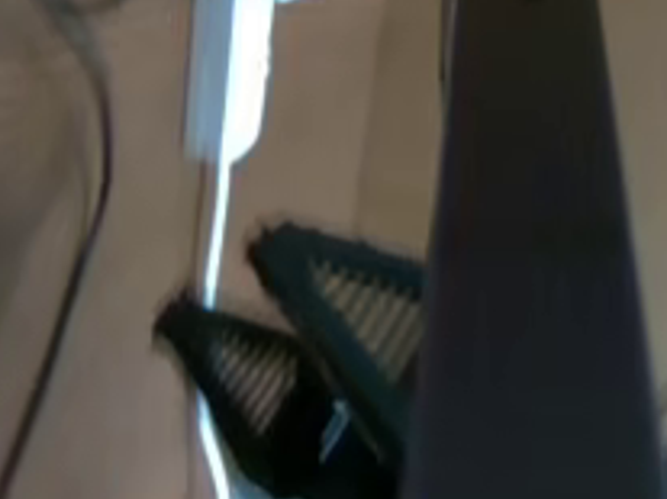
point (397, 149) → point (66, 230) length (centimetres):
53.3
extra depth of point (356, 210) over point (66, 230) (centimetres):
52.5
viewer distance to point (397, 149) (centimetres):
100.9
